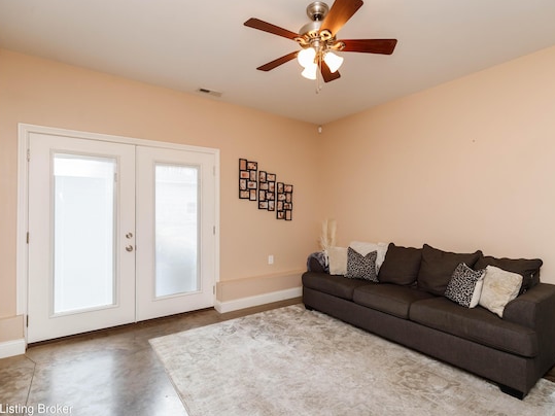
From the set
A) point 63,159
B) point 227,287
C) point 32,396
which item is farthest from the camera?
point 227,287

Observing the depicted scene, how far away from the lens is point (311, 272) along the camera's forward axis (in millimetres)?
4061

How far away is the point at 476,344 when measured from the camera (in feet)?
7.56

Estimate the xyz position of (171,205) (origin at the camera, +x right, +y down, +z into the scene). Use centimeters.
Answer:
(-131, -3, 385)

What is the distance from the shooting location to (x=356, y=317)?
10.7 ft

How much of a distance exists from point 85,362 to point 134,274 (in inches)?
41.9

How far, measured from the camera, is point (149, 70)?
10.9 ft

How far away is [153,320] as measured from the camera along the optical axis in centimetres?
370

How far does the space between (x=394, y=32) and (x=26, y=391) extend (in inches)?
155

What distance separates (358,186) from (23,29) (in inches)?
158

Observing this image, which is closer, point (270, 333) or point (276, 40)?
point (276, 40)

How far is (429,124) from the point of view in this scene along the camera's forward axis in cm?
360

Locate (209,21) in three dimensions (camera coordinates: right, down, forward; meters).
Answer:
(-0.53, -1.48, 2.45)

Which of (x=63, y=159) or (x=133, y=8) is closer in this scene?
(x=133, y=8)

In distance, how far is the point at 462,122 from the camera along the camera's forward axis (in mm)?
3290

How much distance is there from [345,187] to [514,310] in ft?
9.31

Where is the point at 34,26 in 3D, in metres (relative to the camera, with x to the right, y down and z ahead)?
(-1.98, -1.48, 2.58)

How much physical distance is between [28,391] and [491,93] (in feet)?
15.6

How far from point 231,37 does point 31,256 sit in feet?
9.20

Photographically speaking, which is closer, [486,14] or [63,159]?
[486,14]

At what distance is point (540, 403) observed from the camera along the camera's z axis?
200 cm

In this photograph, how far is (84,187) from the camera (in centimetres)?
332

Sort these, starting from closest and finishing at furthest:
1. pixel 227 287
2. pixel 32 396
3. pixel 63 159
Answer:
pixel 32 396, pixel 63 159, pixel 227 287
